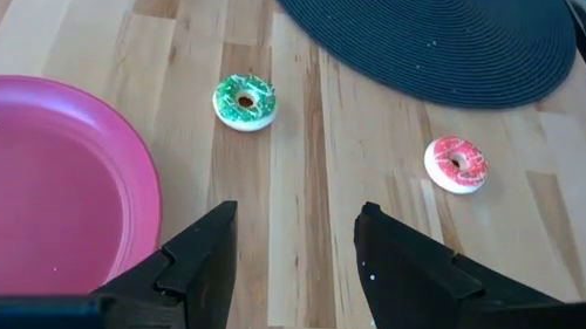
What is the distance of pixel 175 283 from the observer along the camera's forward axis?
6.1cm

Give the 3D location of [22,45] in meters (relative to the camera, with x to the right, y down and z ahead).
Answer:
(-0.213, -0.094, 0.282)

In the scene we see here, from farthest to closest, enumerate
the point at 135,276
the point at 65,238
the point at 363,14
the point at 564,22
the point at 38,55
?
1. the point at 564,22
2. the point at 363,14
3. the point at 38,55
4. the point at 65,238
5. the point at 135,276

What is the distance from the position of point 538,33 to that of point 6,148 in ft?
1.746

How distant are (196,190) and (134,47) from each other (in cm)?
14.1

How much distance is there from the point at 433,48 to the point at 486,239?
0.649 feet

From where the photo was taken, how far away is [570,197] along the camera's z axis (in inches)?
13.40

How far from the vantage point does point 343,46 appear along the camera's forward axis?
36.4 cm

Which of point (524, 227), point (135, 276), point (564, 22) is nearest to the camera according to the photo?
point (135, 276)

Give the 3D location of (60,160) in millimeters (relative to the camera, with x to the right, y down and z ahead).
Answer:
(-156, -2, 243)

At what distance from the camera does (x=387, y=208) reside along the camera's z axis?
0.958 feet

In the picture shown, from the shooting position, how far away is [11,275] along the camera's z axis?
0.674 ft

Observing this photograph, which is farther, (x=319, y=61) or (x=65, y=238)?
(x=319, y=61)

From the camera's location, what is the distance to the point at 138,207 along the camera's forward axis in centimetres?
23.4

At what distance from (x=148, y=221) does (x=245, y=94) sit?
12.5 cm

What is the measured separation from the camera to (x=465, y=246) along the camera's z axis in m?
0.293

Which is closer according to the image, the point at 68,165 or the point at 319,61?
the point at 68,165

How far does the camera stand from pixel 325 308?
0.246 meters

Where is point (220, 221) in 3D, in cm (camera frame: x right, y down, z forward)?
(-1.7, 1.4, 9.0)

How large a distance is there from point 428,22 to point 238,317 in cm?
35.2

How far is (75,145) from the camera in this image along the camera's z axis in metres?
0.250

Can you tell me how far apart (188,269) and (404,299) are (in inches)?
1.71

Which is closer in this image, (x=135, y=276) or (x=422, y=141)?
(x=135, y=276)
